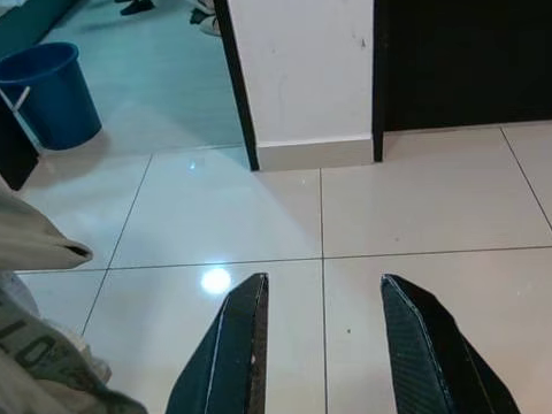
How far is point [526, 194] to point [215, 329]? (Unit: centimetres) No need to be exact. Reply in plain English.

Best guess: 118 cm.

point [238, 259] or point [215, 329] nearer to camera
Reply in plain English.

Should be point [215, 329].

Which is nearer in depth, point [300, 411] or point [327, 77]? Reply in plain English.

It's point [300, 411].

How far is point [300, 411] located from point [238, 259]? (Unit: centimetres) No need to be exact. Reply in plain English.

Roughly 38 cm.

Is the gap between the camera and point [313, 205] smaller than 80 cm?

no

How far does point [317, 79] lie from the point of view of this shot? (Unit: centimetres) No need to be exact. Reply in plain English.

Roughly 111 cm from the viewpoint.

